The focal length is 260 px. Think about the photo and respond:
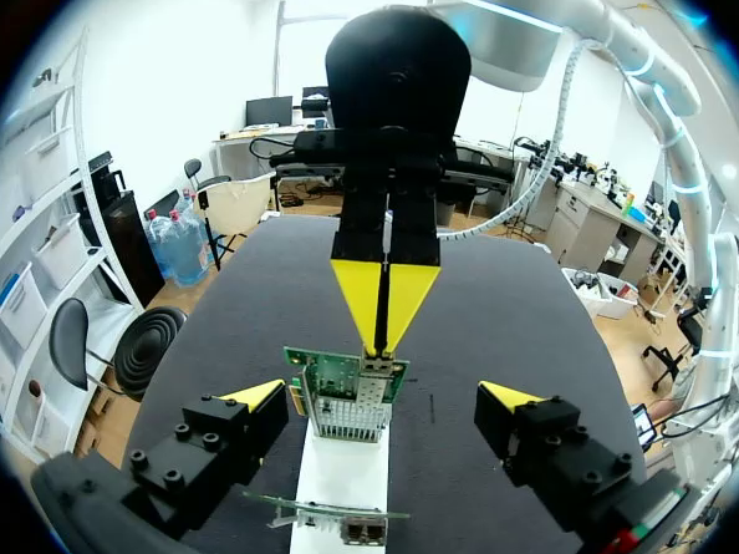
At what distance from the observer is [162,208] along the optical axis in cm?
157.8

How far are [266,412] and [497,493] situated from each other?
246 mm

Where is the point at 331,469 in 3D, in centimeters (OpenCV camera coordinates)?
(-3.7, 17.5, 19.0)

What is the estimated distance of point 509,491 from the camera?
0.551 feet

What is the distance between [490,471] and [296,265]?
406 millimetres

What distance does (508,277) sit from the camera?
443 mm

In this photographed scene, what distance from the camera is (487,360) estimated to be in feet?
0.989

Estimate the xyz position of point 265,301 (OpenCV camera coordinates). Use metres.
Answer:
(-0.153, 0.035, 0.362)

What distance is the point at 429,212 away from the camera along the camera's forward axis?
0.414 ft

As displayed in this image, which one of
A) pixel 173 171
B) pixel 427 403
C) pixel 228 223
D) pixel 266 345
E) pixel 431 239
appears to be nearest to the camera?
pixel 431 239

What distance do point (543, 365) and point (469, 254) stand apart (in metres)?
0.262

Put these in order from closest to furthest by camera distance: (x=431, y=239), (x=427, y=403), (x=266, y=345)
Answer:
(x=431, y=239), (x=427, y=403), (x=266, y=345)

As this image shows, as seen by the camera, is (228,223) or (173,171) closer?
(228,223)

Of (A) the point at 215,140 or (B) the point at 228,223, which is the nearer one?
(B) the point at 228,223

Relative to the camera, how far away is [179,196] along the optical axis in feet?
5.939

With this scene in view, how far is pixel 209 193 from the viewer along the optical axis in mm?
1044

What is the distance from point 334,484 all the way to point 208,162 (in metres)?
2.859

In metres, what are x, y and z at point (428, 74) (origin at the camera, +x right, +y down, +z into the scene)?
(0.026, -0.096, 0.094)

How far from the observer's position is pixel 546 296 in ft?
1.328

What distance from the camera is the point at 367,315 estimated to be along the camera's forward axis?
114mm

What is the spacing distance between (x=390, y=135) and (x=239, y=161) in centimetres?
311.9

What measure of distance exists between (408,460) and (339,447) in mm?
69

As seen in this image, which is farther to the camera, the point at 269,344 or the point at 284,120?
the point at 284,120
